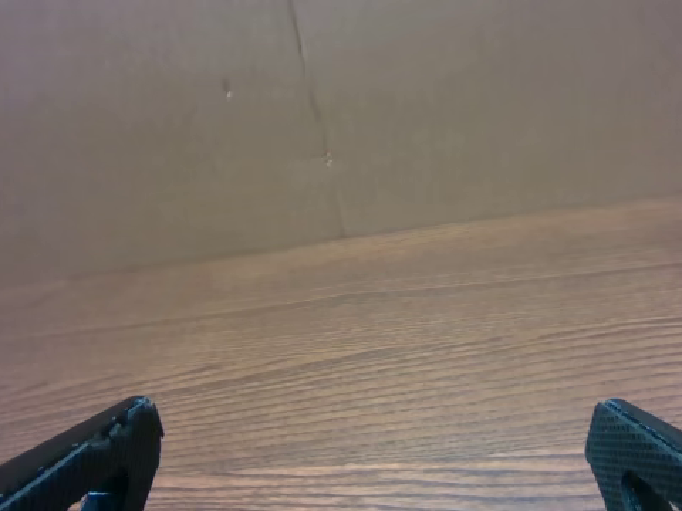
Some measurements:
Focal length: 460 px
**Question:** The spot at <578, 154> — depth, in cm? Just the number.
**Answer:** 55.3

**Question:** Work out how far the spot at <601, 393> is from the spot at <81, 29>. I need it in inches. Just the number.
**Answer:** 26.0

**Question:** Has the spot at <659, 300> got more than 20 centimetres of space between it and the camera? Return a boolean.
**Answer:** True

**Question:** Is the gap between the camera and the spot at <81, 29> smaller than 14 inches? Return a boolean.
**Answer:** False

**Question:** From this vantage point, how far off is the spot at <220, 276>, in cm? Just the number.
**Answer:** 63.5

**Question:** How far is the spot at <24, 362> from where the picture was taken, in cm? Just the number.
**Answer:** 54.0

